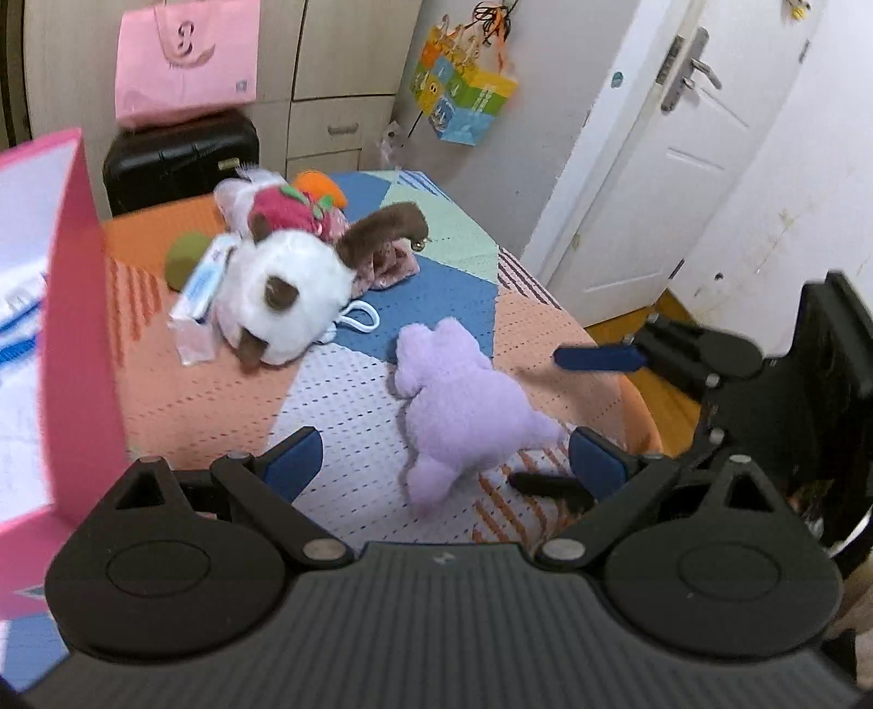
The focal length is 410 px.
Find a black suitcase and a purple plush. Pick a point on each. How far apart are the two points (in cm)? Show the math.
Black suitcase: at (180, 158), depth ≈ 63.7 cm
Purple plush: at (464, 403), depth ≈ 22.5 cm
Gap across the image ≈ 66.6 cm
Depth gap = 63.7 − 22.5 = 41.2 cm
Distance = √(gap across the image² + depth gap²) = √(66.6² + 41.2²) = 78.3 cm
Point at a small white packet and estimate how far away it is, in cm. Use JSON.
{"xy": [199, 297], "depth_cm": 21.0}
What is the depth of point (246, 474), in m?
0.085
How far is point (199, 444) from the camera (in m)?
0.195
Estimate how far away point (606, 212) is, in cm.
89.1
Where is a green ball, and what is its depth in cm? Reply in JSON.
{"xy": [183, 264], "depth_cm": 23.8}
